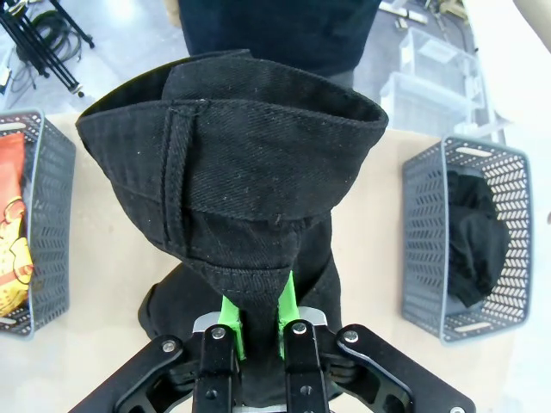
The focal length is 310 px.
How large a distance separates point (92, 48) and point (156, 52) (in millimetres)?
376

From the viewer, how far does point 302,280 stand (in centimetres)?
16.0

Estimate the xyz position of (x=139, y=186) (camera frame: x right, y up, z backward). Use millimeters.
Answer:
(-58, 12, -125)

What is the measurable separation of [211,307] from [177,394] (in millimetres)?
101

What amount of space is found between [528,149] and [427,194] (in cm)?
159.0

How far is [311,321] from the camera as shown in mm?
113

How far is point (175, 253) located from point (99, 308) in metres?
0.403

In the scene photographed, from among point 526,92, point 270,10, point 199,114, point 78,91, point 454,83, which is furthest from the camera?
point 454,83

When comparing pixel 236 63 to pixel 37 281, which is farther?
pixel 37 281

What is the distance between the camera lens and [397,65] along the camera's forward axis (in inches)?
60.44

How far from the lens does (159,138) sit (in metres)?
0.107

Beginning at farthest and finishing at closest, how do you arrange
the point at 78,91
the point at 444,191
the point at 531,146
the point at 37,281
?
the point at 531,146
the point at 78,91
the point at 444,191
the point at 37,281

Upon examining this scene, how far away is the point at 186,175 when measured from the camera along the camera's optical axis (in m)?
0.103

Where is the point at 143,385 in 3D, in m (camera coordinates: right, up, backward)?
(-0.040, -0.053, -0.081)

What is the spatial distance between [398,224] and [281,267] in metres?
0.441

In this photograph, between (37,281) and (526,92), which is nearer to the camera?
(37,281)

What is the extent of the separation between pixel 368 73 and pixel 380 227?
130.4 centimetres

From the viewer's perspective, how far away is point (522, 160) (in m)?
0.426

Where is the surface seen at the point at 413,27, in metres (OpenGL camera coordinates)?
(0.880, 1.181, -1.594)

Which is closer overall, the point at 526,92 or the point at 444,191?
the point at 444,191

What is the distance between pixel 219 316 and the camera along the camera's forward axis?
11.5 cm

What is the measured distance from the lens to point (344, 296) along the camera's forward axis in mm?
475

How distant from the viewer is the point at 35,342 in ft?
1.286
